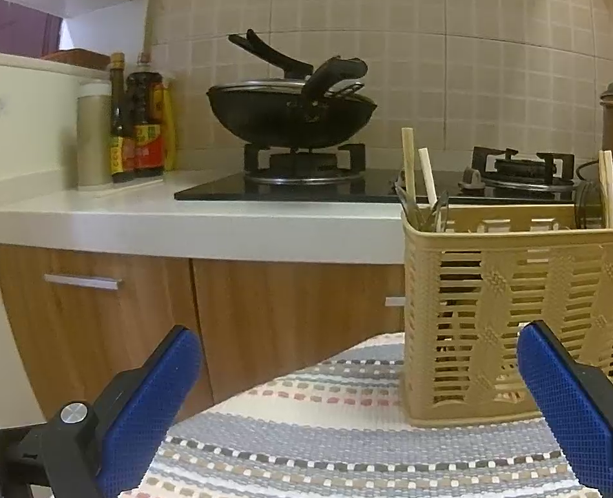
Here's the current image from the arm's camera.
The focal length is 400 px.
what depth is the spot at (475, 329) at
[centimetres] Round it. 23 centimetres
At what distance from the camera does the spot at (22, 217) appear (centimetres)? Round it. 47 centimetres
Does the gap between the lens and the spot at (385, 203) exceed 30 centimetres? Yes
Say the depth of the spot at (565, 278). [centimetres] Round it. 21 centimetres
